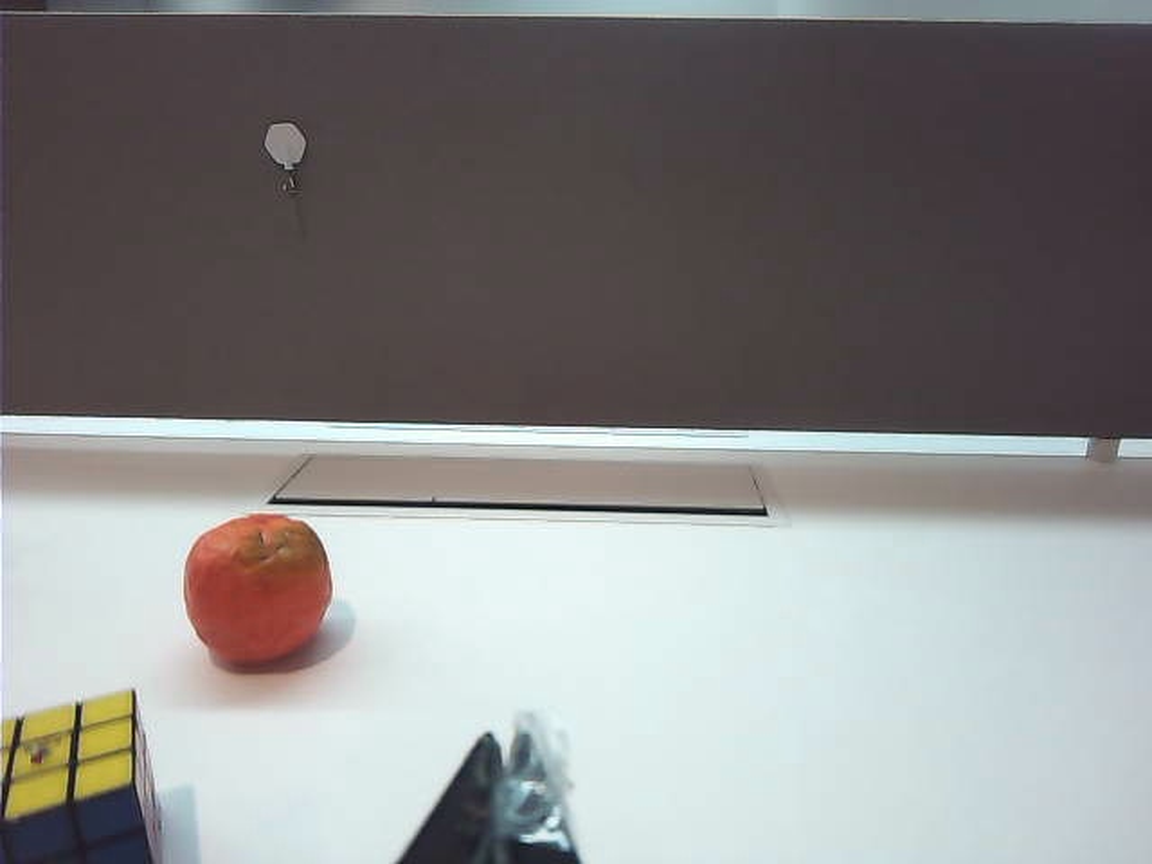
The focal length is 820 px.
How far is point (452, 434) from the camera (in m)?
0.749
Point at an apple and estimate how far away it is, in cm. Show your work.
Pixel: (258, 576)
Endpoints: (240, 517), (275, 657)
Apparent size = sqrt((275 - 240)^2 + (657 - 517)^2) = 144 px
Physical size: about 7.3 cm
Distance from the camera = focal length * physical size / apparent size = 820 * 7.3 / 144 = 41.6 cm
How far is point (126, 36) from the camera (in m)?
0.610
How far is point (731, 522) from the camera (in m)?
0.586
